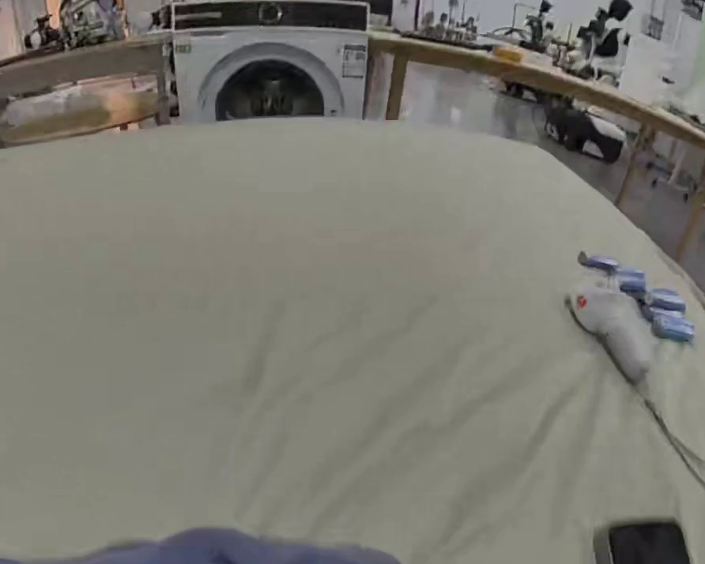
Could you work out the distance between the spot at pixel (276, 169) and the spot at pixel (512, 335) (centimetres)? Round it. 44
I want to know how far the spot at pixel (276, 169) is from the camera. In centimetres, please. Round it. 68
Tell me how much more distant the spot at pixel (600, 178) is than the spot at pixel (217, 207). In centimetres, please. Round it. 275
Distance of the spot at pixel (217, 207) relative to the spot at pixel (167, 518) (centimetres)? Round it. 41
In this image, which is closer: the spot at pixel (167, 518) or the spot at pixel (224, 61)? spot at pixel (167, 518)
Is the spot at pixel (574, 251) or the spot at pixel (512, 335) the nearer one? spot at pixel (512, 335)
